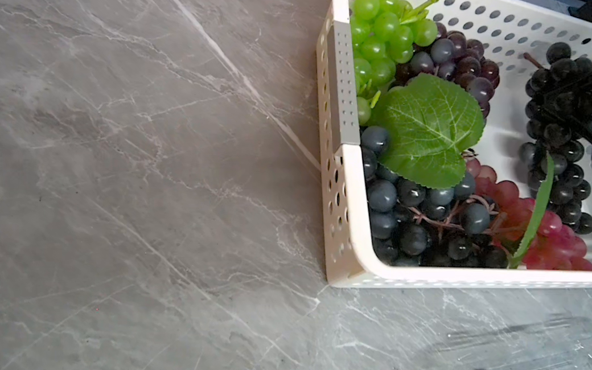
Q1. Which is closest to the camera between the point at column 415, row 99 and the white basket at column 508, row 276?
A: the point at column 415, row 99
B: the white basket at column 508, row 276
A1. B

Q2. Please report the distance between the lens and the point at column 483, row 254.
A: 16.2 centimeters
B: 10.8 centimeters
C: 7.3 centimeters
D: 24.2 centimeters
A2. D

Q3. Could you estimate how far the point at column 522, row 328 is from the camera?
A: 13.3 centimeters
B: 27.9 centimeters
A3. B

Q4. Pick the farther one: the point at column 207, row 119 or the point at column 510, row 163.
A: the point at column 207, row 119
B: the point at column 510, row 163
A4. B

